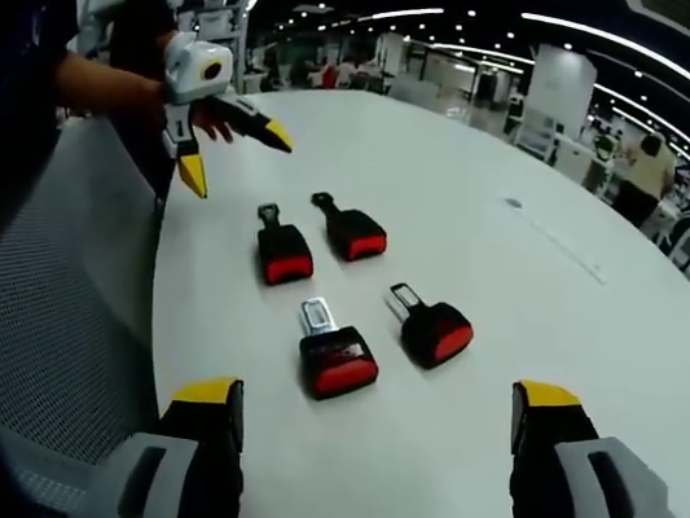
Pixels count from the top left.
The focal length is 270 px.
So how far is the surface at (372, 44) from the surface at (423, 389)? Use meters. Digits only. 7.006
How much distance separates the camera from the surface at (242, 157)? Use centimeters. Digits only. 53.8
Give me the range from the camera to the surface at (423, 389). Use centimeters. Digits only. 19.9
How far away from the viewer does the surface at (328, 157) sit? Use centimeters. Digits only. 55.6
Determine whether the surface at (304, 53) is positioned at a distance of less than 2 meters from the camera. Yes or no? no
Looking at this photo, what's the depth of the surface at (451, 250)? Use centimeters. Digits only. 33.8
